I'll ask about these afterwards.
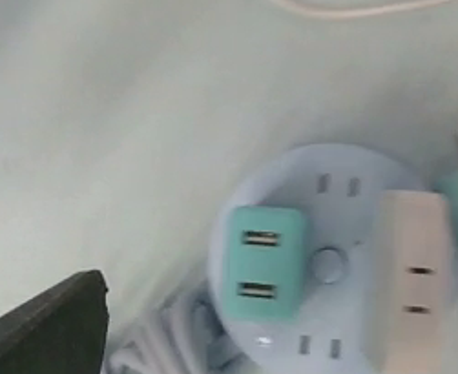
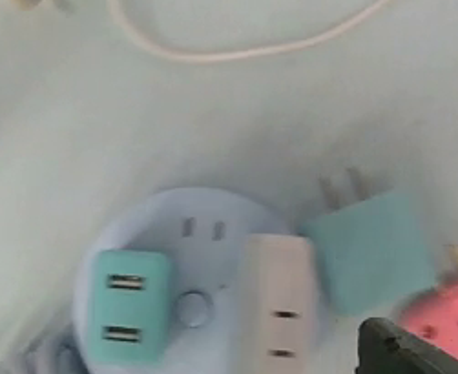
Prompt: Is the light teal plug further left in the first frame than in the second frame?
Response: no

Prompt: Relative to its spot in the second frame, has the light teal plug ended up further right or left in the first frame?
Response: right

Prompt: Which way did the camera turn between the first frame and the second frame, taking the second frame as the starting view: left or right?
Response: left

